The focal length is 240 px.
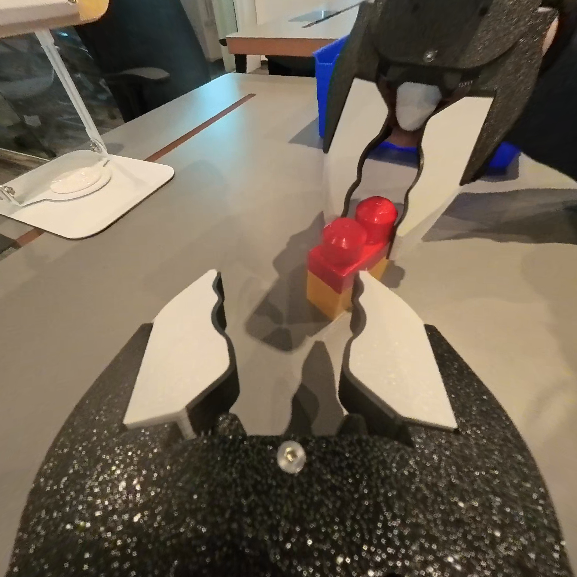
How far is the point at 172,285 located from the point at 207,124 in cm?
39.5

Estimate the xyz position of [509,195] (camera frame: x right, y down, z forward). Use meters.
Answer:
(0.259, -0.109, 0.283)

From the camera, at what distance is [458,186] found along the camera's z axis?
5.31 inches

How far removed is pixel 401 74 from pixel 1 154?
339.0 centimetres

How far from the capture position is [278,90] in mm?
569

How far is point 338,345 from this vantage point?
7.19 inches

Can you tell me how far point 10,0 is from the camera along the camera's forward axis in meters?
0.221

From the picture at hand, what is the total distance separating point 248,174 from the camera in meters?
0.342

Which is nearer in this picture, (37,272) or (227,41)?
(37,272)

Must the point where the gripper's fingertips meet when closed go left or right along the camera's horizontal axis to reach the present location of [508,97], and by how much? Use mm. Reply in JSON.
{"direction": "right", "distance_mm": 107}

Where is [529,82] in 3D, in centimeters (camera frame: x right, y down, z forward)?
(11.4, -9.7, 11.5)

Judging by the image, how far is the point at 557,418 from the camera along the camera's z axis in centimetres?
14.7

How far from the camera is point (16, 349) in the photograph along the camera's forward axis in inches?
7.61

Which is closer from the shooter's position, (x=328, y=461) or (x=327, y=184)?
(x=328, y=461)

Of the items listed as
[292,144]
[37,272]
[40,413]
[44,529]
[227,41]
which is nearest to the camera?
[44,529]

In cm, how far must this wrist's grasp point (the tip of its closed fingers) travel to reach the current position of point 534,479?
11.7

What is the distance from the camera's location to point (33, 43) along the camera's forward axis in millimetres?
2041

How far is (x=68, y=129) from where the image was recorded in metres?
2.219

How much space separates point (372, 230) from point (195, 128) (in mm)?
458

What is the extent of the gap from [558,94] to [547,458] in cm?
23.5

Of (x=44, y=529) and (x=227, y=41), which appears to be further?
(x=227, y=41)

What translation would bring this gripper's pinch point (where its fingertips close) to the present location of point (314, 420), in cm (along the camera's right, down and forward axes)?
(1.6, 9.3, 1.0)

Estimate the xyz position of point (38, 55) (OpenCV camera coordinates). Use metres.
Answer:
(-2.112, -1.973, 2.046)

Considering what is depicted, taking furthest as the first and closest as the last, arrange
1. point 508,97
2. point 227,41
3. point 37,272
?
point 227,41, point 37,272, point 508,97

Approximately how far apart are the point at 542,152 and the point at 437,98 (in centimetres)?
13.8

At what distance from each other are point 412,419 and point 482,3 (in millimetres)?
181

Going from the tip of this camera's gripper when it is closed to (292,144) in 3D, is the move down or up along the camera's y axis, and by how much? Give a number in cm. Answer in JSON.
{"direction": "up", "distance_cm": 22.4}
